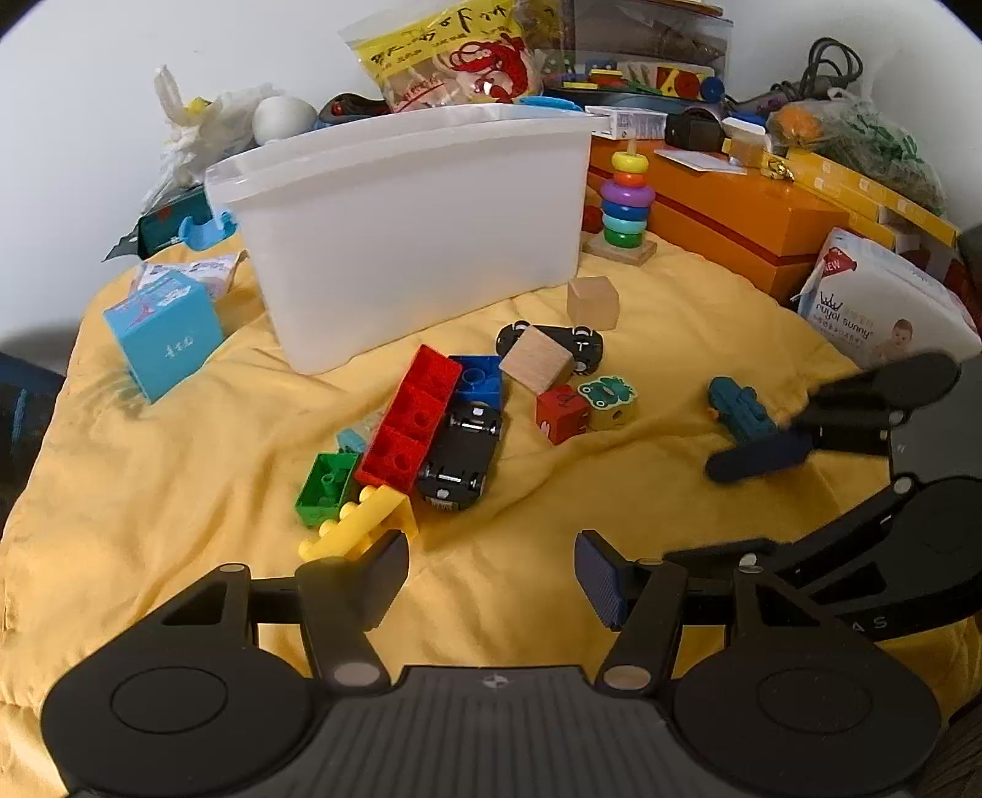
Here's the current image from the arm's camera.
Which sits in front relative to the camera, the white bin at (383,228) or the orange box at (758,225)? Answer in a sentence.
It looks like the white bin is nearer.
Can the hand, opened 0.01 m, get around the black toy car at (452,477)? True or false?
False
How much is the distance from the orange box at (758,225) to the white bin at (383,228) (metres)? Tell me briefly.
About 0.311 m, straight-line.
